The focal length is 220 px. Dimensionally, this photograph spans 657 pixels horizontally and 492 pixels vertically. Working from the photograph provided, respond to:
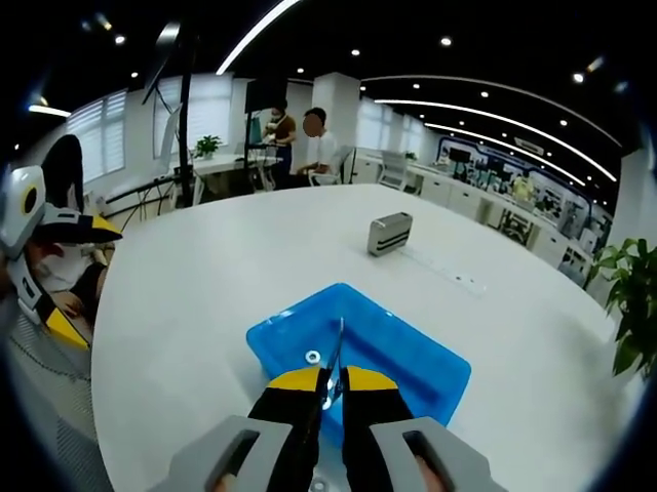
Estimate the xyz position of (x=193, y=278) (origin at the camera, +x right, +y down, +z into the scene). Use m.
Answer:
(-0.218, 0.026, 0.296)

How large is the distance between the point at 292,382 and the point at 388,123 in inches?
253.81

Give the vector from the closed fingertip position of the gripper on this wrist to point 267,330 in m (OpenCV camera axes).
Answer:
(-0.059, -0.001, 0.052)

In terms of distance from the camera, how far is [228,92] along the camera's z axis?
3080 mm

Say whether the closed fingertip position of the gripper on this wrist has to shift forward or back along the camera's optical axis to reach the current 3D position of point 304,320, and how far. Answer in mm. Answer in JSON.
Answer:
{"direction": "forward", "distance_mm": 86}

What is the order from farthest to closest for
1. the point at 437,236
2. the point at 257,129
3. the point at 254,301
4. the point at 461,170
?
the point at 461,170 → the point at 257,129 → the point at 437,236 → the point at 254,301

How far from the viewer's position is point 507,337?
9.45 inches

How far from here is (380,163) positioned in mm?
2964

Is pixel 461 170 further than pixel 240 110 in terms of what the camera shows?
Yes

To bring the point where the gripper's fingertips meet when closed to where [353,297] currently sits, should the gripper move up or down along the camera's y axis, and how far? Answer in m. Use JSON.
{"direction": "up", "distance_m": 0.023}

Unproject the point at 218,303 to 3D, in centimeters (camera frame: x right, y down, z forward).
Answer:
(-15.0, 5.7, 26.0)

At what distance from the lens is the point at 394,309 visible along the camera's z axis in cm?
29.1

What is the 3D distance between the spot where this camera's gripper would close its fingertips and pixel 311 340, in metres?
0.106

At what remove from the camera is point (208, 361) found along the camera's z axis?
186 millimetres

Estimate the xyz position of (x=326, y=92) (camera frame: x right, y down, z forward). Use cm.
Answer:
(-7.6, -348.3, 347.2)

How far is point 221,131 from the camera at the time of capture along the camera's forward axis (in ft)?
11.352

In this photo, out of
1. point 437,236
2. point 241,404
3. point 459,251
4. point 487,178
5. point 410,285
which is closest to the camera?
point 241,404

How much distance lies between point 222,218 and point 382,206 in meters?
0.510

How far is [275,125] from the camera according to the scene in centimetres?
215.9

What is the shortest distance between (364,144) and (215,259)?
568.9 centimetres

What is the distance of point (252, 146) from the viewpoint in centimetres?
161.3

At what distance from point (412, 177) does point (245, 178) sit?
2218 mm

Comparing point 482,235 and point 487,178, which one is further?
point 487,178

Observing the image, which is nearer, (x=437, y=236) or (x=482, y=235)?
(x=437, y=236)

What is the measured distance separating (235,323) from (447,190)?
2757 mm

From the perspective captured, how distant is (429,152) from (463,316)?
6.774 m

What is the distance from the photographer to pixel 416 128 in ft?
17.290
